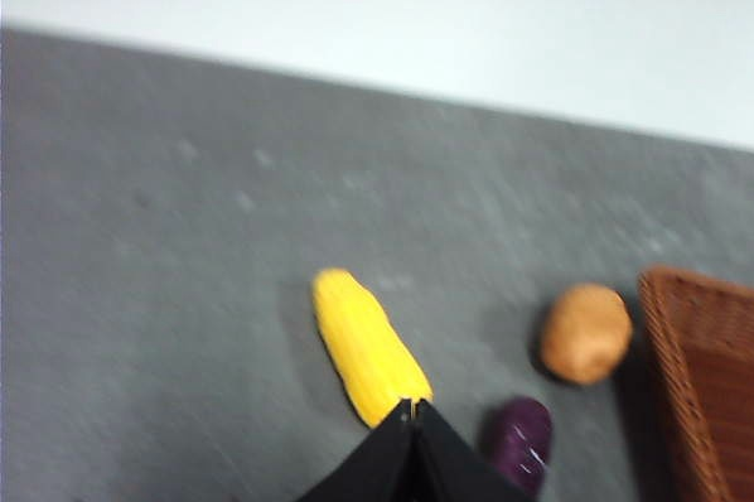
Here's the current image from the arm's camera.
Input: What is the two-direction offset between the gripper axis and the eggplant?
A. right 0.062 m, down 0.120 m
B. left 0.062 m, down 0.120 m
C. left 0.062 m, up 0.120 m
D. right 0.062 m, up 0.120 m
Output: A
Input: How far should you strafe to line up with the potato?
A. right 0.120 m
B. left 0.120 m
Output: A
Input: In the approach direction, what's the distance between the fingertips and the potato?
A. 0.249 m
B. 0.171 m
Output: A
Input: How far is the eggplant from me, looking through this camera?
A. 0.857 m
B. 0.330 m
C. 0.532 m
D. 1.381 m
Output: B
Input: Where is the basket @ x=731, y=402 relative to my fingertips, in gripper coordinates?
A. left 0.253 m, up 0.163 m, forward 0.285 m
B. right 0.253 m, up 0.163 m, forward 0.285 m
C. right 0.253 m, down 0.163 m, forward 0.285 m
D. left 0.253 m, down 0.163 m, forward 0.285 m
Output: C
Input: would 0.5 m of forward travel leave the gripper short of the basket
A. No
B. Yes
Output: A
